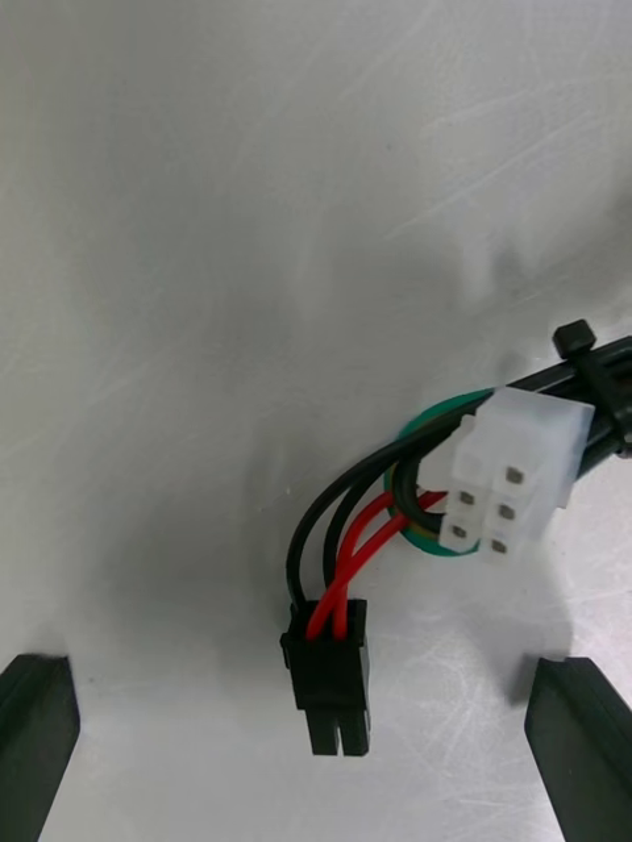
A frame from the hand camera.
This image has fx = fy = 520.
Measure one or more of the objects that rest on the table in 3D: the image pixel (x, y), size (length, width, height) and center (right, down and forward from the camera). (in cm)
1. white plastic connector: [520, 457], [2.0, 1.3, 3.7], [2.2, 0.1, 6.9] cm

